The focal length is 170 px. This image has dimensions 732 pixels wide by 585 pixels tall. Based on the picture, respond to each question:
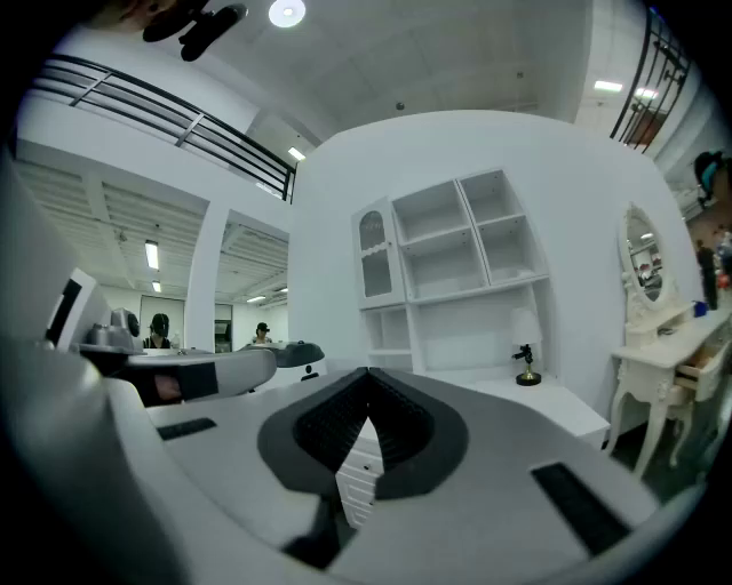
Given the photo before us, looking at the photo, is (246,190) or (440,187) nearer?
(440,187)

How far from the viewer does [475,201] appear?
897 mm

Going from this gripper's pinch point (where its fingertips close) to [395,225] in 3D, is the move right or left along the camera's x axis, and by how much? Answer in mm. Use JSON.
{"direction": "right", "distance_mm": 169}

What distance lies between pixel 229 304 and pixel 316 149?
262.64 inches

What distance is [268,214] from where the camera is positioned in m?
1.840

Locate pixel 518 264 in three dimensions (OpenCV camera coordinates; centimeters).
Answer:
(82.7, -12.6, 76.1)

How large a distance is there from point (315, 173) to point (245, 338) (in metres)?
6.399

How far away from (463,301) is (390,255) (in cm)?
50.5

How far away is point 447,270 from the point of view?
99.8cm

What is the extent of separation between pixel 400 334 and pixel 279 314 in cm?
530.9

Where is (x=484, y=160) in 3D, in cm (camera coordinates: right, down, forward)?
(82.6, -89.7, 91.3)

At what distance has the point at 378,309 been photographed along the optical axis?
95.5cm

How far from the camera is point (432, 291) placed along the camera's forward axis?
1.029 m

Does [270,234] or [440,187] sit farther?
[270,234]

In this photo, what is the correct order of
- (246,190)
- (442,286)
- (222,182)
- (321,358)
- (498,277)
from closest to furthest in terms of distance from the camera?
1. (498,277)
2. (442,286)
3. (321,358)
4. (222,182)
5. (246,190)

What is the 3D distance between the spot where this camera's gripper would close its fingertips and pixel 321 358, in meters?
1.181

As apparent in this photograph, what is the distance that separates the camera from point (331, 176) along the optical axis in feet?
5.803

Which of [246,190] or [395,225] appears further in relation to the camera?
[246,190]

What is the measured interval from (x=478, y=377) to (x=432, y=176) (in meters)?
1.364

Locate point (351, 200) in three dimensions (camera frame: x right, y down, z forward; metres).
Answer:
(-0.142, -0.812, 1.505)

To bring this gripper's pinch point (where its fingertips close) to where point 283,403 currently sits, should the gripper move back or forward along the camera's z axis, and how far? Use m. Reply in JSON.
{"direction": "back", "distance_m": 0.049}

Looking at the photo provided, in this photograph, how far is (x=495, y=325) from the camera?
32.26 inches

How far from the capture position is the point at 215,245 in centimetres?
128.4

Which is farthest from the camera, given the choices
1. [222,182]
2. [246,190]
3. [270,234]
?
[270,234]

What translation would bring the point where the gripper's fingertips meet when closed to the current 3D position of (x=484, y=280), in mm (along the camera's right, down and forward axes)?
(542, -86, 594)

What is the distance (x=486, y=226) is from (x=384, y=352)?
2.790 ft

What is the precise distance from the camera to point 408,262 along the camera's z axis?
3.399ft
